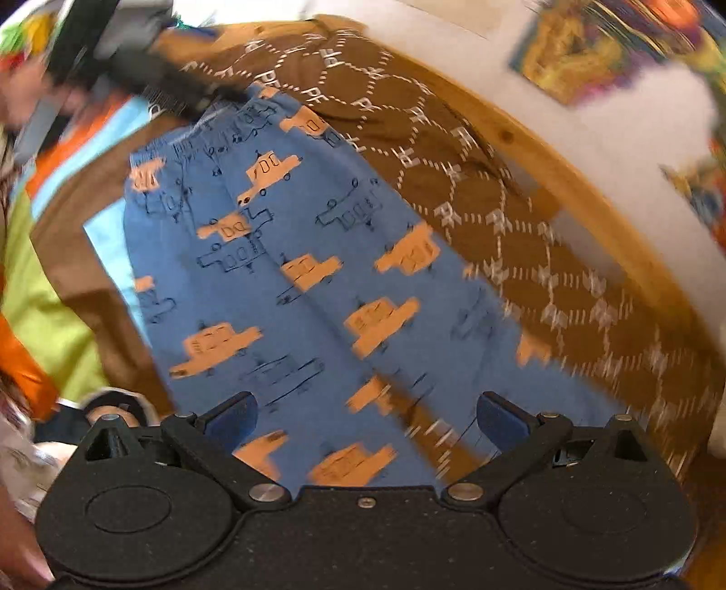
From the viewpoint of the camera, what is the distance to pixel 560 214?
1.410 feet

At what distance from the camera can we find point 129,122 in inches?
11.70

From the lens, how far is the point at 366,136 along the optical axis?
0.420 metres

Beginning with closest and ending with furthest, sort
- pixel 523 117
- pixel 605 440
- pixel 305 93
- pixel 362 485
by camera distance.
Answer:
pixel 605 440 → pixel 362 485 → pixel 305 93 → pixel 523 117

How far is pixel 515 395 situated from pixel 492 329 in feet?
0.239

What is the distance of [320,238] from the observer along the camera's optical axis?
0.377 metres

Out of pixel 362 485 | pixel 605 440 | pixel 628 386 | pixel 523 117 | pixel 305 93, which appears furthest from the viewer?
pixel 523 117

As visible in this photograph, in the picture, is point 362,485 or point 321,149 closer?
point 362,485

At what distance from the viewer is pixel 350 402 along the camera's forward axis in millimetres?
320

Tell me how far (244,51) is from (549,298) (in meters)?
0.561

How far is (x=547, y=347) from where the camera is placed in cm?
35.6

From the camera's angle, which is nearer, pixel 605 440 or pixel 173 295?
pixel 605 440

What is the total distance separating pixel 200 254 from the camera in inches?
13.83

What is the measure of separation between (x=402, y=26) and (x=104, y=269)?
66.3 cm

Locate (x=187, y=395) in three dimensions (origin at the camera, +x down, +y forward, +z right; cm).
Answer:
(7.6, 28.0, -16.9)

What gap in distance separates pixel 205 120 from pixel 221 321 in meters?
0.262

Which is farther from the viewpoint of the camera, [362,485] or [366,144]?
[366,144]

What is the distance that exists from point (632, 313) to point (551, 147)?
262 millimetres

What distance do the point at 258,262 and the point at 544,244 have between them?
1.247ft

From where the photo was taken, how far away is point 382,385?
0.327 meters

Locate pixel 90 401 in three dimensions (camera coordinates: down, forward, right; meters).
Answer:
(0.079, 0.222, -0.249)

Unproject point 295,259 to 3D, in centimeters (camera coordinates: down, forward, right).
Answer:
(-6.0, 36.3, -7.9)

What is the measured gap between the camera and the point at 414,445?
12.16 inches
